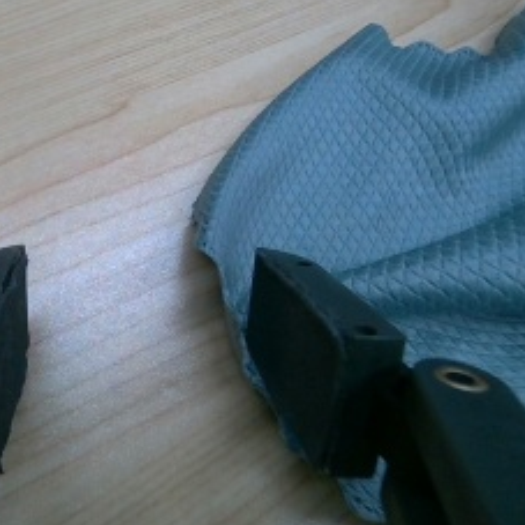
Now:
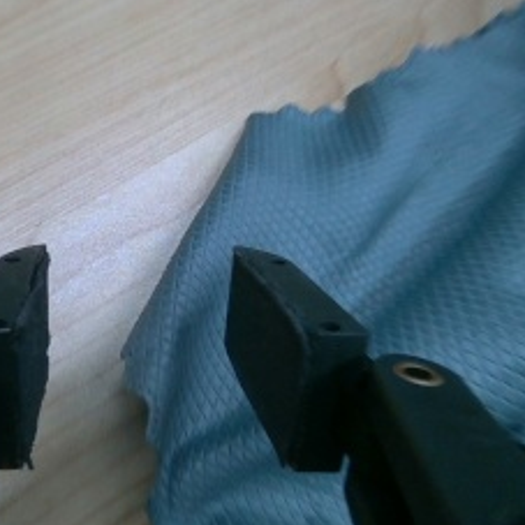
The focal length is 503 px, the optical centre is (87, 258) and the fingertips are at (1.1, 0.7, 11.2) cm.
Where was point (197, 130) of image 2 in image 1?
[293, 29]
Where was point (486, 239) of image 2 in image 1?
out of view
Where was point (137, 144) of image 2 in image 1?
[231, 37]
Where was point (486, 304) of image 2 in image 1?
out of view
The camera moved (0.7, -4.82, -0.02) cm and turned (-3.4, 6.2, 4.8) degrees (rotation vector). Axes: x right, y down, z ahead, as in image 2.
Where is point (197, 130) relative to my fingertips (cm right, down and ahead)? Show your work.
In image 1: (293, 29)
Lens distortion: small
With the camera's turn undone = (293, 29) rotated by (3.4, -6.2, -4.8) degrees = (216, -13)
Disparity in y = -13 - 130 = -143 px
Pixels from centre = -13 - 258 = -271 px
Depth = (focal length * move down - pixels from centre * move ahead) / disparity = (503 * (-4.82) - (-271) * (-0.02)) / (-143) = (-2424.46 - 5.42) / (-143) = -2429.88 / (-143) = 17.0 cm
Right of the camera = (x - centre x) * depth / focal length = (197 - 87) * 17.0 / 503 = 3.7 cm
Down from the camera = (y - centre y) * depth / focal length = (130 - 258) * 17.0 / 503 = -4.3 cm
From the fingertips = (right, down, depth) - fingertips = (3.7, -4.3, 17.0) - (1.1, 0.7, 11.2) = (2.6, -5.0, 5.8) cm
Between the fingers? no
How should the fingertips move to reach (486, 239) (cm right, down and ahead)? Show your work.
In image 1: out of view, so can't triangulate
Estimated depth: about 14.0 cm
Right of the camera: about 11.3 cm
Down from the camera: about -0.5 cm
From the fingertips = (right, down, depth) - fingertips = (11.3, -0.5, 14.0) - (1.1, 0.7, 11.2) = (10.2, -1.2, 2.8) cm
Between the fingers? no
